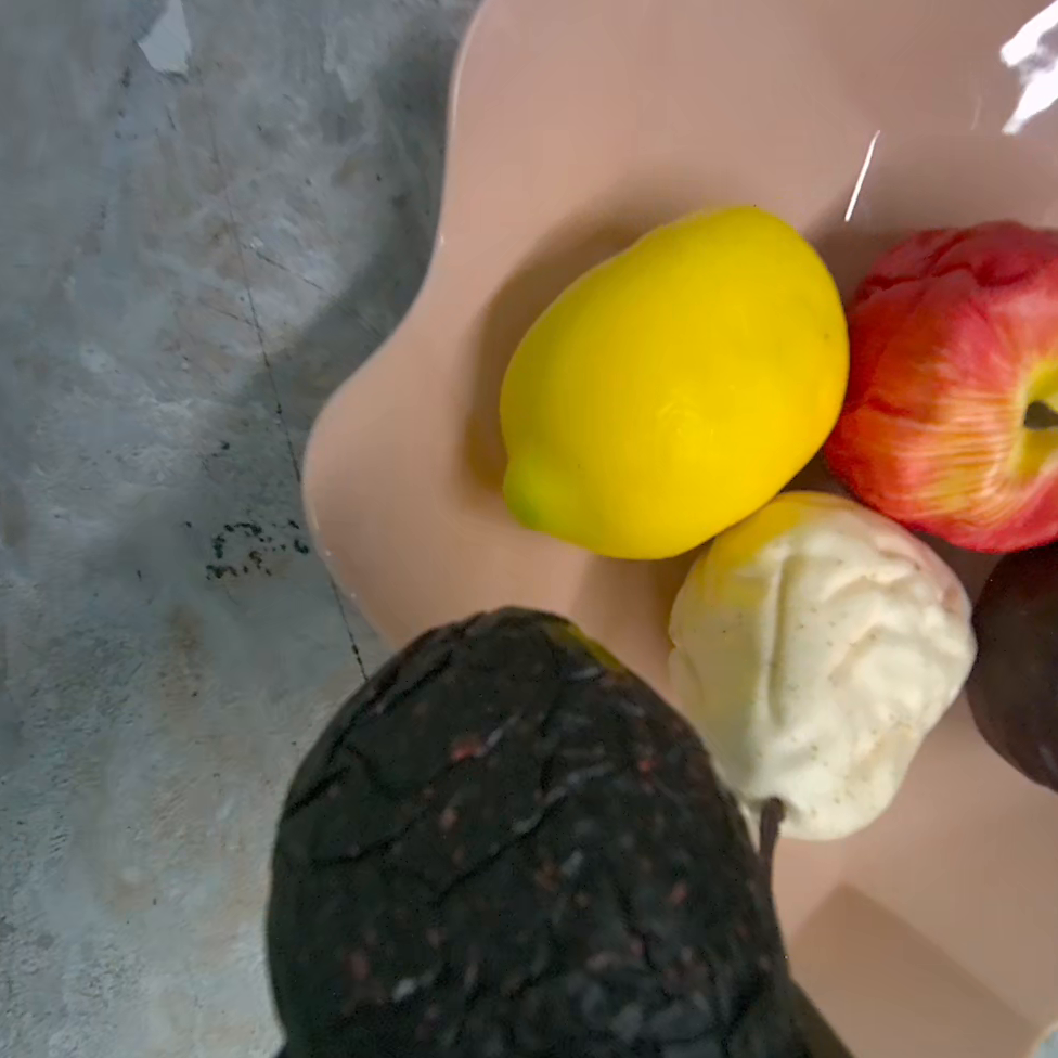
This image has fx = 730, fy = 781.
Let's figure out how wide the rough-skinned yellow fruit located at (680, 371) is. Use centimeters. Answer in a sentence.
The real-world width of the rough-skinned yellow fruit located at (680, 371) is close to 5cm.

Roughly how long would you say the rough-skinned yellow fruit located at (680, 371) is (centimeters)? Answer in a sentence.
At its longest, the rough-skinned yellow fruit located at (680, 371) measures roughly 8cm.

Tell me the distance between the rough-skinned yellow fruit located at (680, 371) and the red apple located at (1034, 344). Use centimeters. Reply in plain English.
Straight-line distance, the rough-skinned yellow fruit located at (680, 371) to the red apple located at (1034, 344): 7cm.

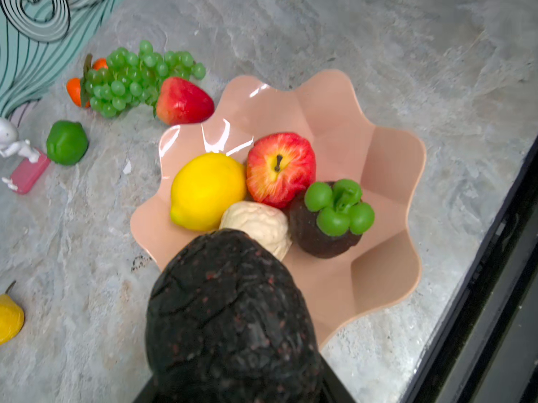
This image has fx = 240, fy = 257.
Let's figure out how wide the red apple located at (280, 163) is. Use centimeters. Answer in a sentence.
The real-world width of the red apple located at (280, 163) is close to 6cm.

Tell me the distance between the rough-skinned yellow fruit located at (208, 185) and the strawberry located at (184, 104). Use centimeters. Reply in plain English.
Straight-line distance, the rough-skinned yellow fruit located at (208, 185) to the strawberry located at (184, 104): 15cm.

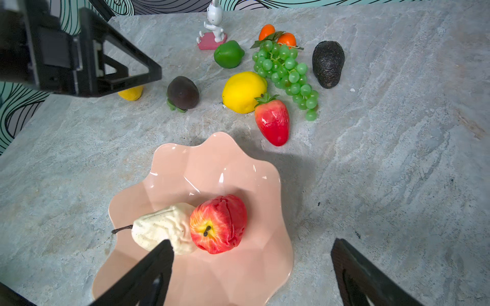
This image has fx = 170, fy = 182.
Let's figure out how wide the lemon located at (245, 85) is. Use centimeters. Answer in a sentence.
The real-world width of the lemon located at (245, 85) is close to 6cm.

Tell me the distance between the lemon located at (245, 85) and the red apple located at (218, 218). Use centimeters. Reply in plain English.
Straight-line distance, the lemon located at (245, 85) to the red apple located at (218, 218): 21cm.

